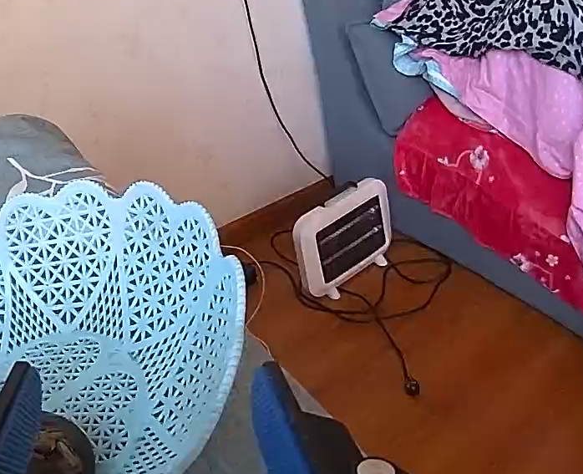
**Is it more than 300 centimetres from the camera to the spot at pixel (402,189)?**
No

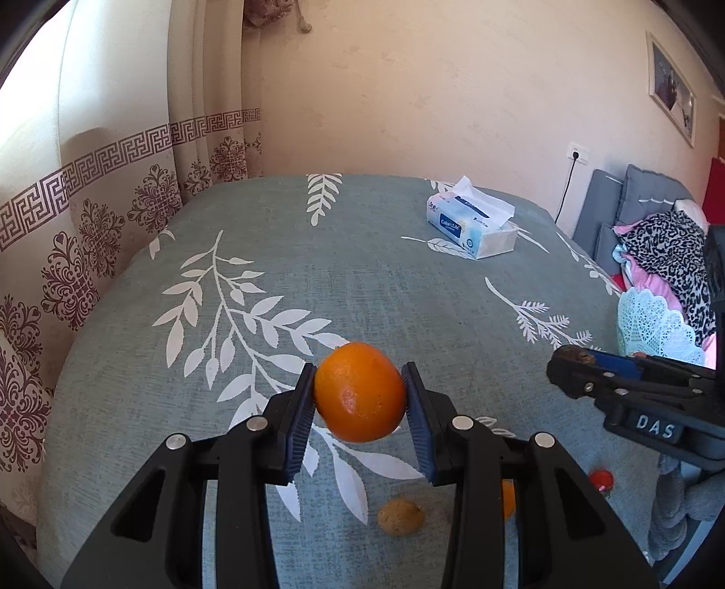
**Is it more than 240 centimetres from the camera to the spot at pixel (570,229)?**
No

